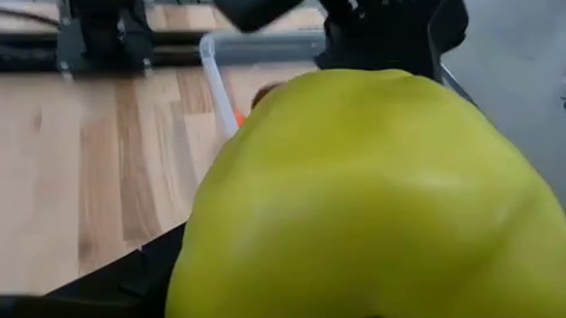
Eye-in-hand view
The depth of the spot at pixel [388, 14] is 15 centimetres.
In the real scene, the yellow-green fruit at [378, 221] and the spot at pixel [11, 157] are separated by 53 centimetres, point to point.
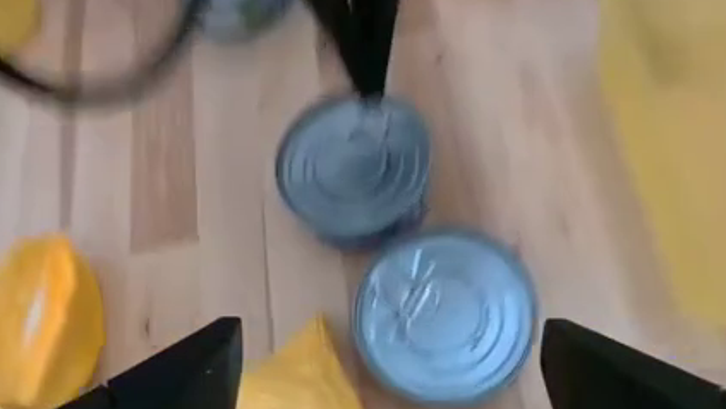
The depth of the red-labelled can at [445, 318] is 26 centimetres.
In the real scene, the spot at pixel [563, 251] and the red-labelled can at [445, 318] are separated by 8 centimetres, point to point.
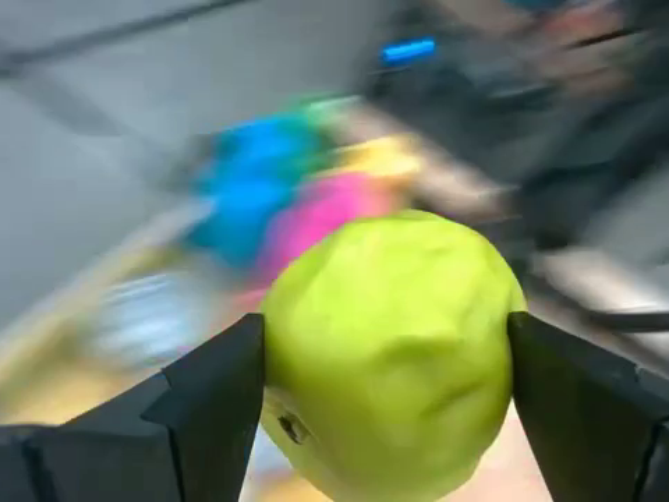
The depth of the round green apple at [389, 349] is 9 centimetres.
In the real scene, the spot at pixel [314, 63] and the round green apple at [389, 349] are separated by 300 centimetres, point to point.
